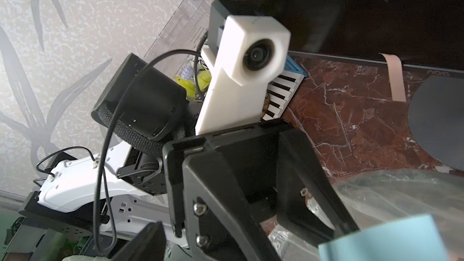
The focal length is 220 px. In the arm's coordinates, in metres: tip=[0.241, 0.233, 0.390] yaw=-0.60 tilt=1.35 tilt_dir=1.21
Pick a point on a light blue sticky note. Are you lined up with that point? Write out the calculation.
Light blue sticky note: at (387, 259)
Spot straight below the gripper: (258, 235)
Offset right in the image ≈ 0.048 m
Offset up in the image ≈ -0.015 m
Image right, in the arm's axes = (cos(yaw), sin(yaw)) = (cos(-0.60), sin(-0.60)) = (0.825, -0.565)
Image up, in the arm's axes = (-sin(yaw), cos(yaw)) = (0.565, 0.825)
Move = offset right × image right + offset up × image up = 0.048 × (0.825, -0.565) + (-0.015) × (0.565, 0.825) = (0.031, -0.039) m
Goal = tip + move = (0.241, 0.233) + (0.031, -0.039) = (0.272, 0.194) m
Distance to move = √(0.031² + (-0.039)²) = 0.050 m
Lined up (within 0.02 m)? 0.050 ≥ 0.02, so no
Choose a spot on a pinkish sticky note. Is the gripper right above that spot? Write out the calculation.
Pinkish sticky note: at (394, 76)
Spot straight below the gripper: (258, 235)
Offset right in the image ≈ 0.077 m
Offset up in the image ≈ 0.213 m
Image right, in the arm's axes = (cos(yaw), sin(yaw)) = (cos(-0.60), sin(-0.60)) = (0.825, -0.565)
Image up, in the arm's axes = (-sin(yaw), cos(yaw)) = (0.565, 0.825)
Move = offset right × image right + offset up × image up = 0.077 × (0.825, -0.565) + 0.213 × (0.565, 0.825) = (0.184, 0.132) m
Goal = tip + move = (0.241, 0.233) + (0.184, 0.132) = (0.425, 0.365) m
Distance to move = √(0.184² + 0.132²) = 0.226 m
Lined up (within 0.02 m)? 0.226 ≥ 0.02, so no
